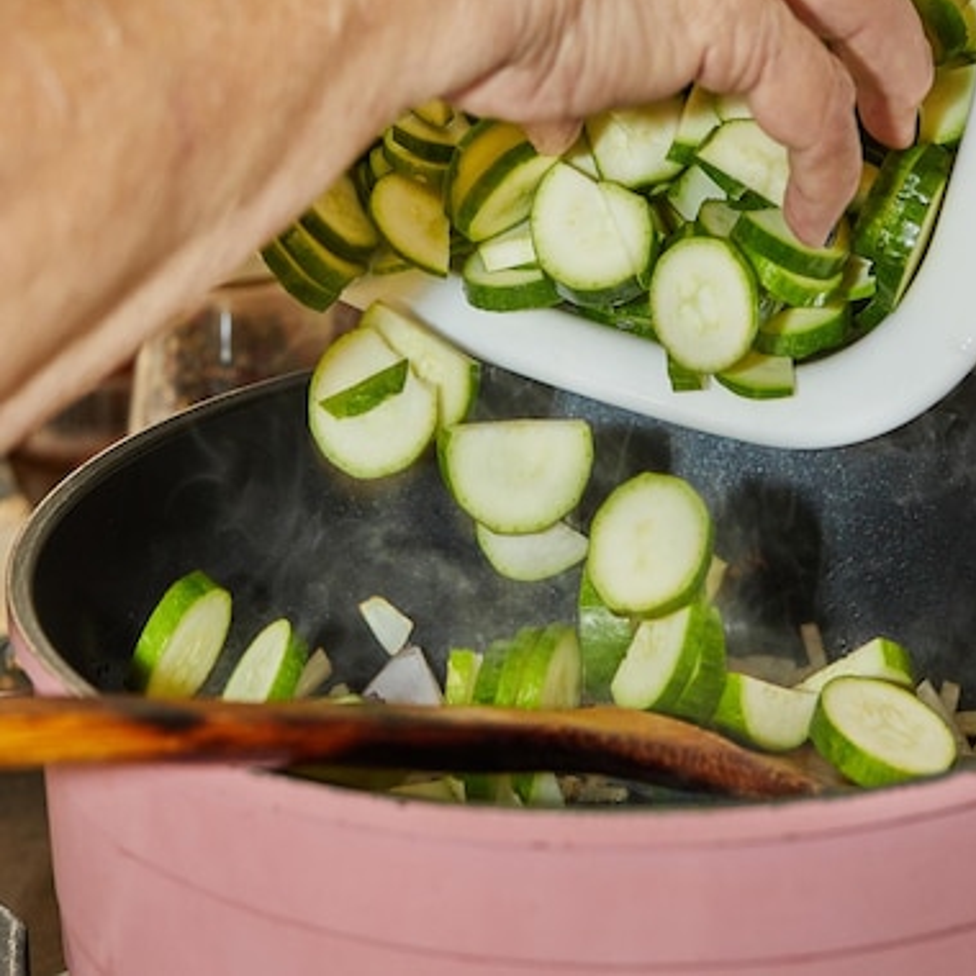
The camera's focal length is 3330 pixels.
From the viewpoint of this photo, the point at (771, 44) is 68 cm away.
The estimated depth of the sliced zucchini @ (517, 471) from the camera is 82 cm.
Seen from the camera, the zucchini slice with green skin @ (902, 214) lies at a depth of 77 cm.
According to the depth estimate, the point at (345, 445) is 81 cm from the camera.
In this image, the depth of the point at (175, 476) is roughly 80 cm.
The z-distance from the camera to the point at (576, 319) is 81 cm.
